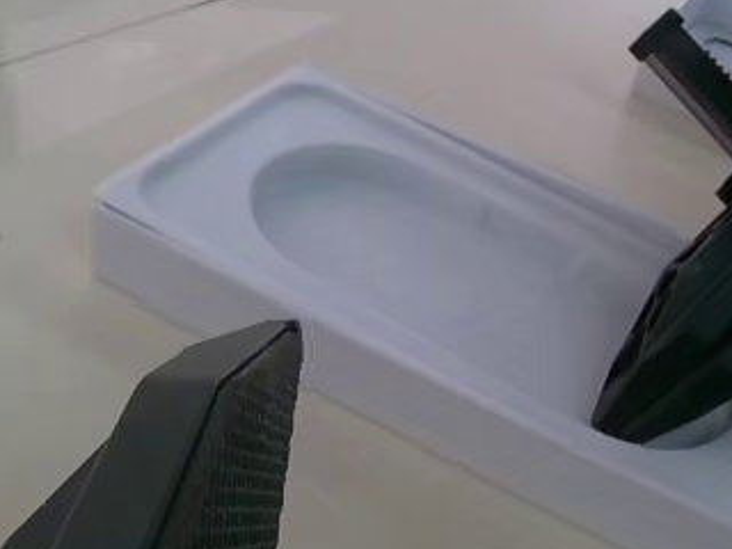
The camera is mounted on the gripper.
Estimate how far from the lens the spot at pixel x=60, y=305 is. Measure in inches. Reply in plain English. It's 8.6 inches away.
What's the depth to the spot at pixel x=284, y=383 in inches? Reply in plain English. That's 4.0 inches.
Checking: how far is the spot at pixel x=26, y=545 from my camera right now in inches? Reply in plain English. That's 2.6 inches.
